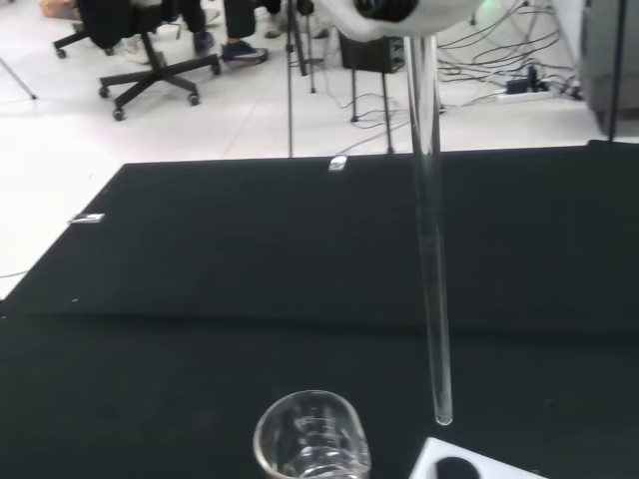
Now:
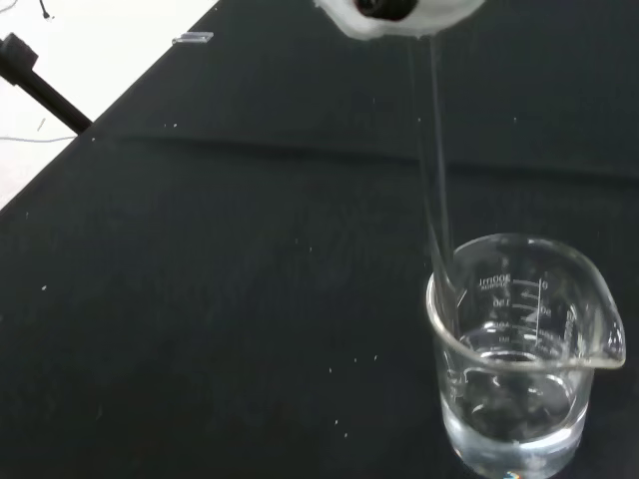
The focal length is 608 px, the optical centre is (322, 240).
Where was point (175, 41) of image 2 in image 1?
[70, 222]
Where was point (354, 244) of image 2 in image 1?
[223, 392]
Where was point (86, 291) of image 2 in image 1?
[7, 456]
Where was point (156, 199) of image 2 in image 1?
[61, 368]
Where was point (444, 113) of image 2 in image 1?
[289, 277]
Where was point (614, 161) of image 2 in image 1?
[403, 309]
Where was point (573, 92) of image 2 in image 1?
[378, 256]
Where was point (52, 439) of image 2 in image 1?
out of view
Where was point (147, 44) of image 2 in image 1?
[38, 183]
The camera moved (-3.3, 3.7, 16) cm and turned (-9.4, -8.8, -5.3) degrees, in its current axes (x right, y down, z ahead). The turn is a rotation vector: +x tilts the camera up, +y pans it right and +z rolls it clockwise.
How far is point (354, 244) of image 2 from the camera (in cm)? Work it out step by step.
In image 1: (223, 392)
Lens distortion: small
With the camera's turn undone = (223, 392) rotated by (9.4, 8.8, 5.3) degrees = (310, 283)
Parallax in x = 310 - 354 = -44 px
Pixels from centre = 310 - 322 = -12 px
Depth = (focal length · move right - pixels from centre · move ahead) / parallax = (608 · (-3.3) - (-12) · 16) / (-44) = (-2006.4 - (-192)) / (-44) = -1814.4 / (-44) = 41.2 cm
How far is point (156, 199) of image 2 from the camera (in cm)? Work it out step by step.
In image 1: (61, 368)
Lens distortion: small
With the camera's turn undone = (61, 368) rotated by (9.4, 8.8, 5.3) degrees = (164, 244)
Parallax in y = 244 - 199 = 45 px
Pixels from centre = 244 - 240 = 4 px
Depth = (focal length · move down - pixels from centre · move ahead) / parallax = (608 · 3.7 - 4 · 16) / 45 = (2249.6 - 64) / 45 = 2185.6 / 45 = 48.6 cm
